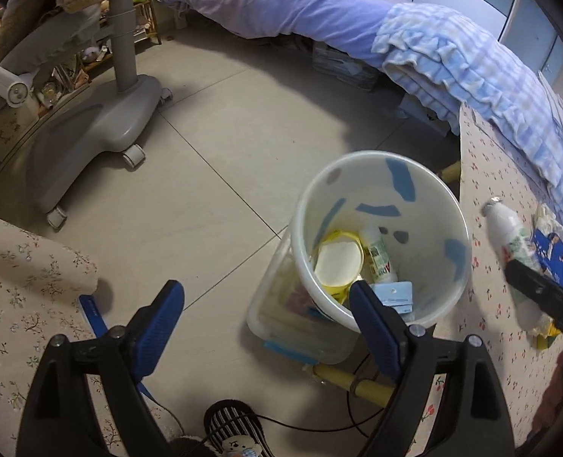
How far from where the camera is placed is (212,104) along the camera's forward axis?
675 millimetres

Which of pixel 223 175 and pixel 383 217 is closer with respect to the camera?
pixel 383 217

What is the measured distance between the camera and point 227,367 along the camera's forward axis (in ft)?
1.315

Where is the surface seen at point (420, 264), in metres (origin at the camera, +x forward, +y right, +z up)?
(0.270, 0.186, -0.049)

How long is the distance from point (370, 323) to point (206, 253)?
1.467ft

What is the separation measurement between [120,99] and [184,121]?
9.23 inches

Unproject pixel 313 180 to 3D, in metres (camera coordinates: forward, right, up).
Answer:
(0.219, 0.031, 0.046)

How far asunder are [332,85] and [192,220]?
0.720m

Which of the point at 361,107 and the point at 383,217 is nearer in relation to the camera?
the point at 383,217

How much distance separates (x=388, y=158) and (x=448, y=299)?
0.159 m

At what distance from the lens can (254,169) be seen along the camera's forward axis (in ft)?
1.906

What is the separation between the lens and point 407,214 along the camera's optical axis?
11.02 inches

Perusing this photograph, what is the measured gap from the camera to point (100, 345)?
0.054 m

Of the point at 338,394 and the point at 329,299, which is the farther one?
the point at 338,394

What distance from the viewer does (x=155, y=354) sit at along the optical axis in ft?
0.230

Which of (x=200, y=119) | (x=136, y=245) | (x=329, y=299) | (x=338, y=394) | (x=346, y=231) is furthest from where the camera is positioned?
(x=200, y=119)

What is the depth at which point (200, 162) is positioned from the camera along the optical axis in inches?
22.70

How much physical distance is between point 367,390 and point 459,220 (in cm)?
25.2

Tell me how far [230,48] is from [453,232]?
1174mm

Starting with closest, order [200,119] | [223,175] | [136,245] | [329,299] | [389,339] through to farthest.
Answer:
[389,339]
[329,299]
[136,245]
[223,175]
[200,119]

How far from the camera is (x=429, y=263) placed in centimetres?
24.6

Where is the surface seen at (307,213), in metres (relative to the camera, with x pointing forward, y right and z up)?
(0.221, 0.025, 0.014)

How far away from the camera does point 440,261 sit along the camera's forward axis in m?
0.216
